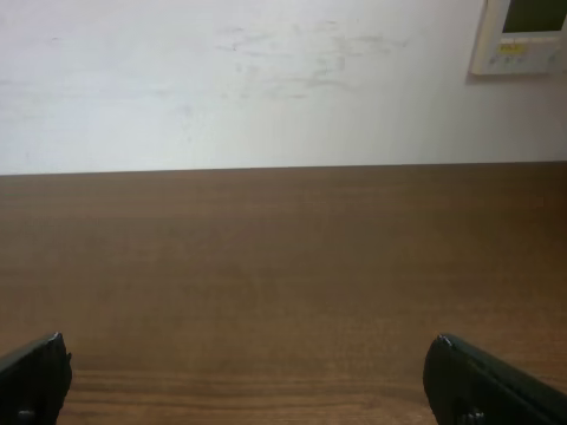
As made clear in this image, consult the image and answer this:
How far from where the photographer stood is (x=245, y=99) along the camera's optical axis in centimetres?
56.5

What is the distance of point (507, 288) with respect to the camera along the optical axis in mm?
381

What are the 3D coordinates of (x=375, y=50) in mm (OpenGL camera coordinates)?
(126, 227, -547)

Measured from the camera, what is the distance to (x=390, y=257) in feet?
1.376

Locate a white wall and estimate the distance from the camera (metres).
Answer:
(228, 83), 0.551 metres

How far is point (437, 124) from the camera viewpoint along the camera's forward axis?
61.2 centimetres

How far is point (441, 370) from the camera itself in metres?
0.092

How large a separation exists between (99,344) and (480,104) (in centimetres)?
60.1

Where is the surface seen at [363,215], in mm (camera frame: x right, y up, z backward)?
(99, -4, -496)

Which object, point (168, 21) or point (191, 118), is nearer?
point (168, 21)

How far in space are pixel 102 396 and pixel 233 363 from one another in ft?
0.320

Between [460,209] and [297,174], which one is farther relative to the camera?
[297,174]

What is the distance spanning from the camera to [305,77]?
0.558m

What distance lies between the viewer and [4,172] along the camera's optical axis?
0.585 meters

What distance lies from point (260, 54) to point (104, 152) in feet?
0.939

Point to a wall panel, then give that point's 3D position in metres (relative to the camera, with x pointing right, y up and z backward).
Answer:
(546, 33), at (0.353, 0.242, -0.548)

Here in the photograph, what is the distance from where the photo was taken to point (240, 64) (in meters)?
0.539

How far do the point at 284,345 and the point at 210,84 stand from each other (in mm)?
393

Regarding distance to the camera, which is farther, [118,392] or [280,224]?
[280,224]
